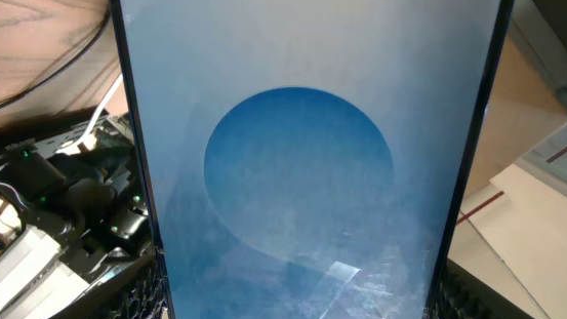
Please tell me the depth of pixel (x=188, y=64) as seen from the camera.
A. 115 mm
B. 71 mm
B. 71 mm
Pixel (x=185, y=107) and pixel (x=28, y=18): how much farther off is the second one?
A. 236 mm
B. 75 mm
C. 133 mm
A. 236 mm
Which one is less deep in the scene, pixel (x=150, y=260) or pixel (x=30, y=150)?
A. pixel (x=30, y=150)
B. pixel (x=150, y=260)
B. pixel (x=150, y=260)
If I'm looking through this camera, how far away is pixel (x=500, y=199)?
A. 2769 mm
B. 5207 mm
A. 2769 mm
